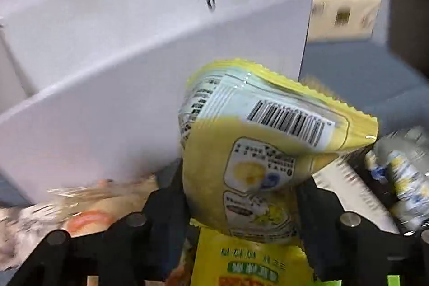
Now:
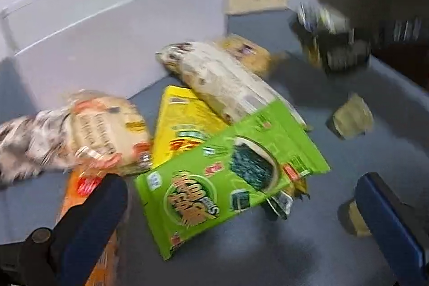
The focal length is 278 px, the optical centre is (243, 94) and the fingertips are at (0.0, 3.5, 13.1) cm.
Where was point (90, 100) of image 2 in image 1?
[94, 212]
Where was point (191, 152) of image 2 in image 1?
out of view
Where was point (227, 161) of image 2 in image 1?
out of view
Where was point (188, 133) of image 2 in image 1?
[245, 267]
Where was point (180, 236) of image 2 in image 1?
out of view
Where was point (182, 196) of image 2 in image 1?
out of view
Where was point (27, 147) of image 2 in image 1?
[13, 253]
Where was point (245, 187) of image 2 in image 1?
out of view
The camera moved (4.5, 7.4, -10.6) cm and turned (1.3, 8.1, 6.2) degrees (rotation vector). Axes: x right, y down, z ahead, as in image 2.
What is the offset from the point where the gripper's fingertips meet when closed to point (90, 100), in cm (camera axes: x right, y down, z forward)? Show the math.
Same point in image 1: (94, 212)
Lens distortion: too large to triangulate
Depth by eye ≈ 23.1 cm
Right of the camera ≈ -14.2 cm
Down from the camera ≈ 0.6 cm
Offset = (right, down, depth) - fingertips = (-14.2, 0.6, 23.1) - (0.0, 3.5, 13.1) = (-14.2, -2.9, 10.0) cm
Would the fingertips close on that exact spot? no
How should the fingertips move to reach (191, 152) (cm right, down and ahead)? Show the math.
Same point in image 1: out of view, so can't triangulate
Depth by eye ≈ 22.3 cm
Right of the camera ≈ -4.3 cm
Down from the camera ≈ 4.8 cm
Offset = (right, down, depth) - fingertips = (-4.3, 4.8, 22.3) - (0.0, 3.5, 13.1) = (-4.3, 1.3, 9.2) cm
Would the fingertips close on that exact spot? no
